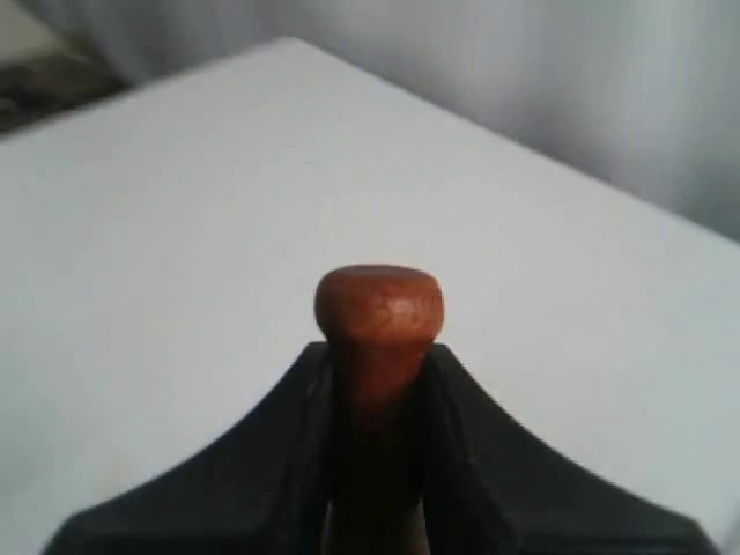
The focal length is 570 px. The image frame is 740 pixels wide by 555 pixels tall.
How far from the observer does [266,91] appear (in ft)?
2.461

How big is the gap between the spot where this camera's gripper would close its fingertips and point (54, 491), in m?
0.349

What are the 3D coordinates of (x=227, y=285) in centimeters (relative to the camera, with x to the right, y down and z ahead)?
(-12.5, 2.6, 50.3)

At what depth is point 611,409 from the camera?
1.316 feet

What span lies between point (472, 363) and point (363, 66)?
0.515 m

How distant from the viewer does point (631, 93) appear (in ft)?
1.861

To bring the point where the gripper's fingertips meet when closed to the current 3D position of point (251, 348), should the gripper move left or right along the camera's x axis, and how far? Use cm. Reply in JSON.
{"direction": "left", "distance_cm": 9.4}

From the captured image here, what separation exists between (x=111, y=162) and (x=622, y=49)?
549 millimetres

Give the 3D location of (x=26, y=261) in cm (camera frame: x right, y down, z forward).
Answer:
(-31.9, 0.6, 53.5)

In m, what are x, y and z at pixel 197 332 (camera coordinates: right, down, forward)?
(-0.140, 0.063, 0.467)

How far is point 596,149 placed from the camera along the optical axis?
627 millimetres

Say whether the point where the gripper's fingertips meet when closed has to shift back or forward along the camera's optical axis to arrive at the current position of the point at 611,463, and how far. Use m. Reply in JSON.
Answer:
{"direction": "forward", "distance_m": 0.253}

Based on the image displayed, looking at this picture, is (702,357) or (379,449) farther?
(702,357)

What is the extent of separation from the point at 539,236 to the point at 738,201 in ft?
0.650

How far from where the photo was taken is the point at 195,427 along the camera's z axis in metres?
0.403

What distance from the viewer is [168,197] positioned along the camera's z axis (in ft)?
1.961

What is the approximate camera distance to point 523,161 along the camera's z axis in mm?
620

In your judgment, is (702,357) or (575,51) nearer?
(702,357)

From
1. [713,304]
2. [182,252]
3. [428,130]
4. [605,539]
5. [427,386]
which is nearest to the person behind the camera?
[605,539]

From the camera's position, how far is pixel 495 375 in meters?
0.425

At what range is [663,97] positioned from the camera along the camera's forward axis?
54.8 cm

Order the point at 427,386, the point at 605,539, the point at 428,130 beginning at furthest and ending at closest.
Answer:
the point at 428,130 → the point at 427,386 → the point at 605,539

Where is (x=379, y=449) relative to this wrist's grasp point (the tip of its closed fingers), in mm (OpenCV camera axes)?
(0, 2, -14)

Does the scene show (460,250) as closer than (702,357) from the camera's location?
No

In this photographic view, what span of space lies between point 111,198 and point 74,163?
0.297 ft

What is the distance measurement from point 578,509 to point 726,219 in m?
0.608

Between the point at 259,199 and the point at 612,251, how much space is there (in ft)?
1.128
